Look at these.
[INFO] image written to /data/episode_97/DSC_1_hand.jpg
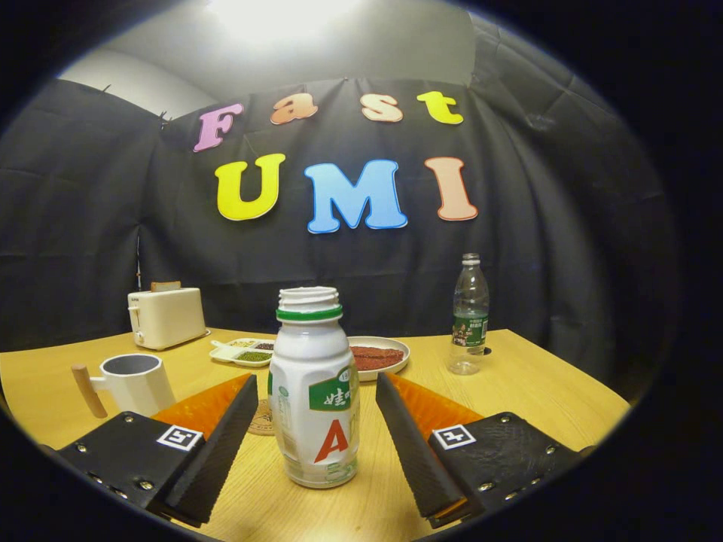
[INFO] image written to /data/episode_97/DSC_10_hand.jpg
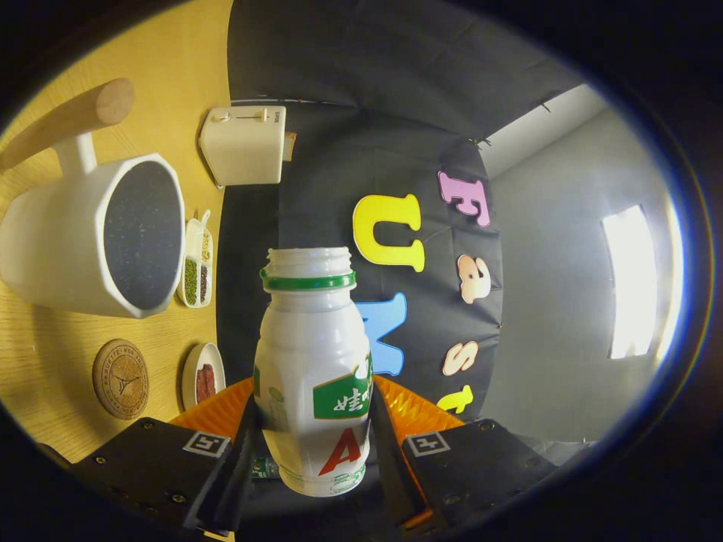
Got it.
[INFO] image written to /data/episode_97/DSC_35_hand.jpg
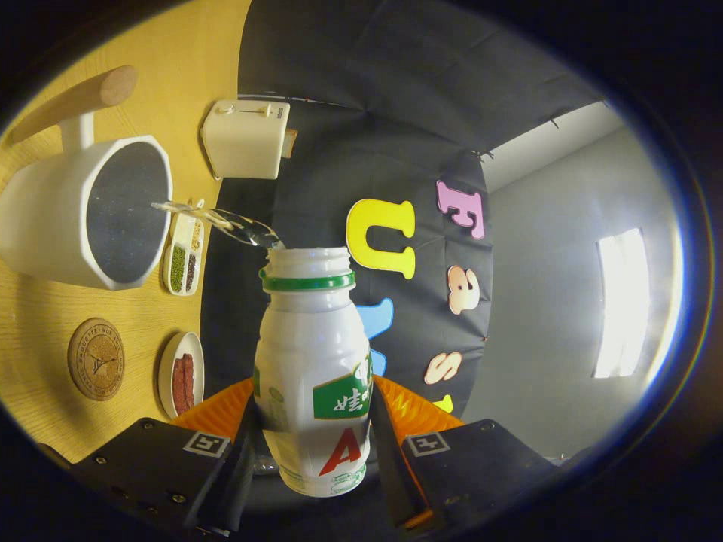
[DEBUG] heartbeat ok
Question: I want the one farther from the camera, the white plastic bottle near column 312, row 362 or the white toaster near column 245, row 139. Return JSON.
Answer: {"result": "white toaster"}

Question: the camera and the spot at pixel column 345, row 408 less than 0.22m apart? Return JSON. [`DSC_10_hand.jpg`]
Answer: {"result": true}

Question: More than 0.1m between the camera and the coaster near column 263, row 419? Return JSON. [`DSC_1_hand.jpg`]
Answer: {"result": true}

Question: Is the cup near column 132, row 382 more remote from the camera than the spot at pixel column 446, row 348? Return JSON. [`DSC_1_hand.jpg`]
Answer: {"result": false}

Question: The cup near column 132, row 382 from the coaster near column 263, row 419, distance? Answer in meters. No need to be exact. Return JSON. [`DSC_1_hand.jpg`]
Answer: {"result_m": 0.17}

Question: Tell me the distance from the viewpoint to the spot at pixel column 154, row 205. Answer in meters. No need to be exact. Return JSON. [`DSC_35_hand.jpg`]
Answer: {"result_m": 0.10}

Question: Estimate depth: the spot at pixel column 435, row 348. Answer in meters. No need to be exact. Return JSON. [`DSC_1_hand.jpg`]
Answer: {"result_m": 0.51}

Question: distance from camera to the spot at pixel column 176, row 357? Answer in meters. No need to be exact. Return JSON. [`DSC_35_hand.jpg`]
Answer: {"result_m": 0.29}

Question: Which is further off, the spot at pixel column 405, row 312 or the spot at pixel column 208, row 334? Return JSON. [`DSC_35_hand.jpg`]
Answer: {"result": "spot at pixel column 405, row 312"}

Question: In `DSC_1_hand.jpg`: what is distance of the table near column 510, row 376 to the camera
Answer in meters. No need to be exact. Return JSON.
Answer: {"result_m": 0.33}

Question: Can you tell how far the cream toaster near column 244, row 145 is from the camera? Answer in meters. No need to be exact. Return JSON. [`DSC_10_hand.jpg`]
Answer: {"result_m": 0.38}

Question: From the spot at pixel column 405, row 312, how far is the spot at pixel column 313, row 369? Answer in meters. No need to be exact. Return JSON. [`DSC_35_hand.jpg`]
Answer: {"result_m": 0.94}

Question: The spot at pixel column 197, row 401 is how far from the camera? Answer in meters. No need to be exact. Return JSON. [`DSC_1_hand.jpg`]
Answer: {"result_m": 0.08}

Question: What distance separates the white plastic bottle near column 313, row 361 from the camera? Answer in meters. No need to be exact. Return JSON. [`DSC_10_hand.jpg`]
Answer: {"result_m": 0.09}

